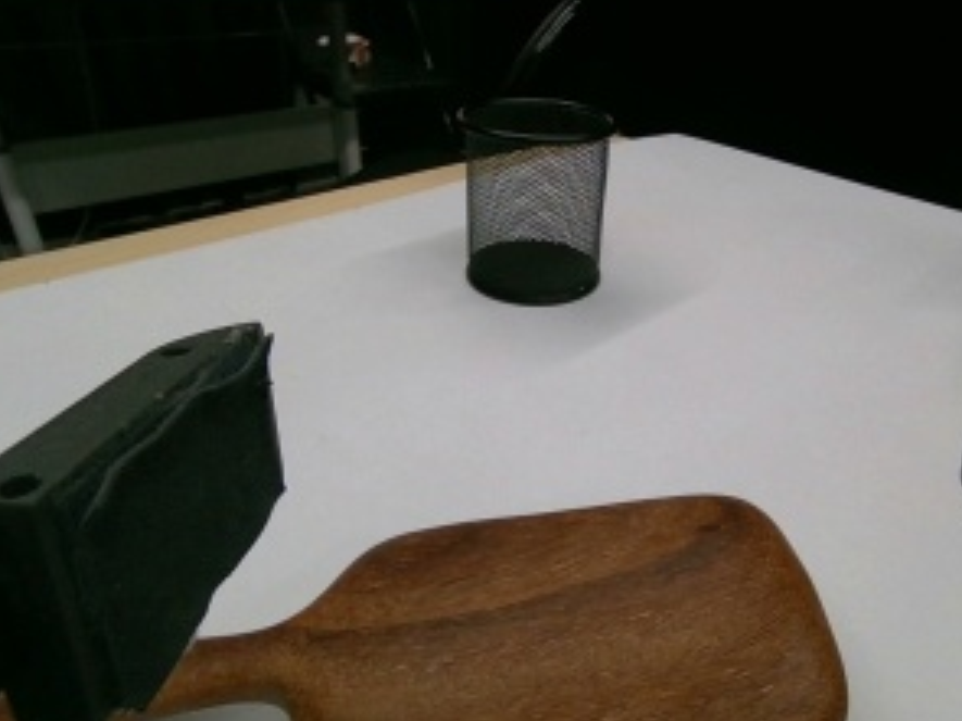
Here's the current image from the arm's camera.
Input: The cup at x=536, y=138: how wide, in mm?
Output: Around 77mm, I'd say.
